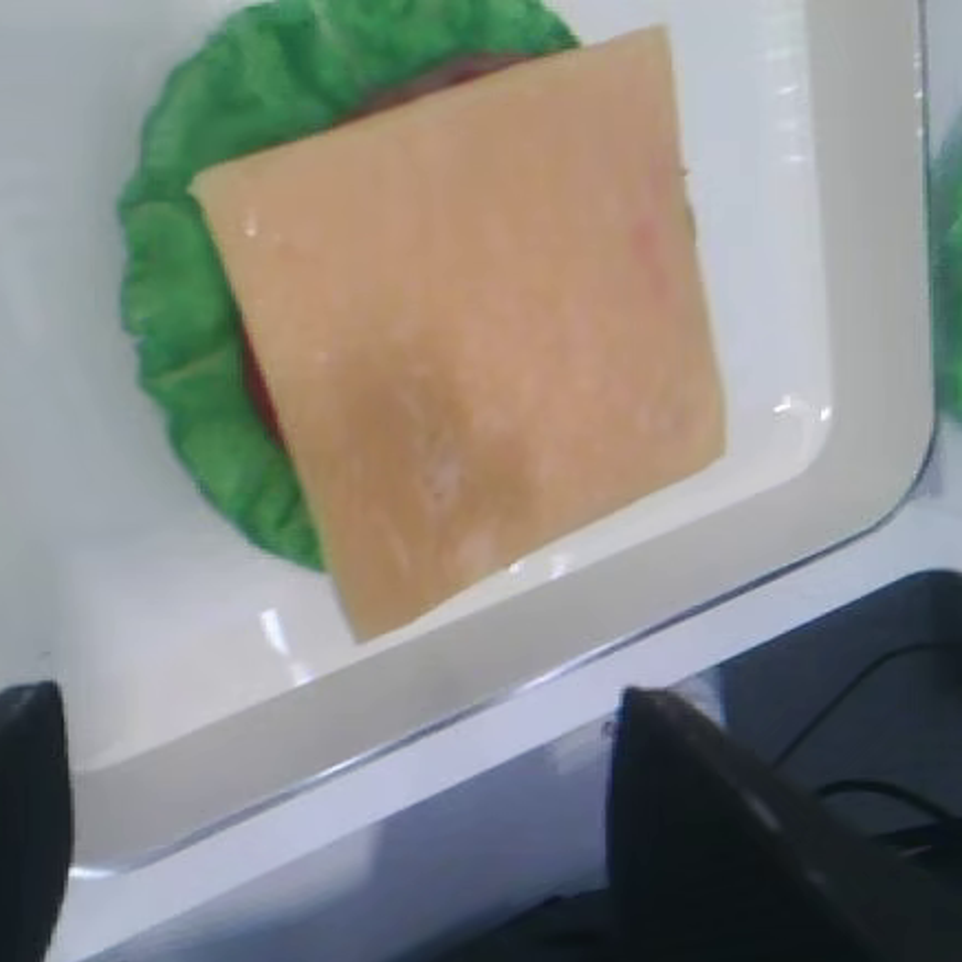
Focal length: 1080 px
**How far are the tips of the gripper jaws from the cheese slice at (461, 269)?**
About 3.6 inches straight-line.

